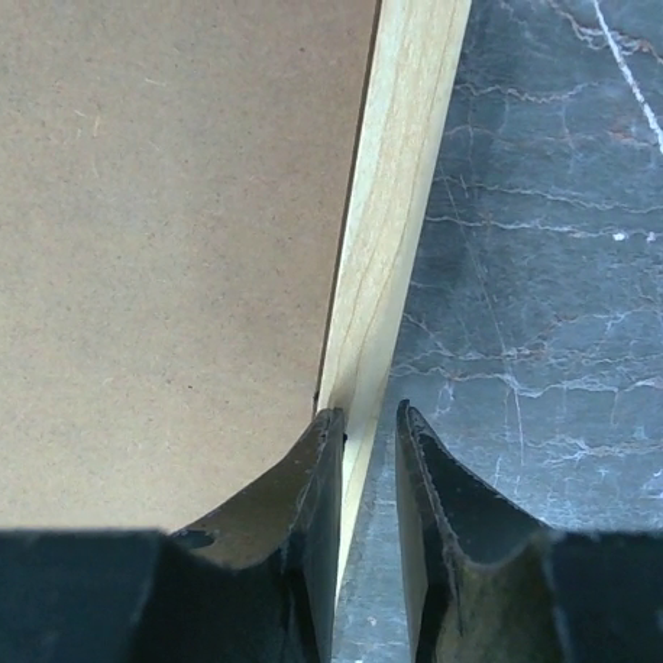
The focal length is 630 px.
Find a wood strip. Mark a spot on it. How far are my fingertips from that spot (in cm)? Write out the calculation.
Where the fingertips would meet: at (369, 420), depth ≈ 15.0 cm
Wood strip: at (394, 94), depth ≈ 12.3 cm
Ahead = object depth - fingertip depth = 12.3 - 15.0 = -2.7 cm
Right of the fingertips ≈ 0.5 cm
Down from the fingertips ≈ -6.7 cm
Distance = sqrt(ahead^2 + right^2 + down^2) = sqrt((-2.7)^2 + 0.5^2 + (-6.7)^2) = 7.2 cm
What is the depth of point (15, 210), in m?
0.14
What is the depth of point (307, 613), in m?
0.08
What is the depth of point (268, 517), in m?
0.08
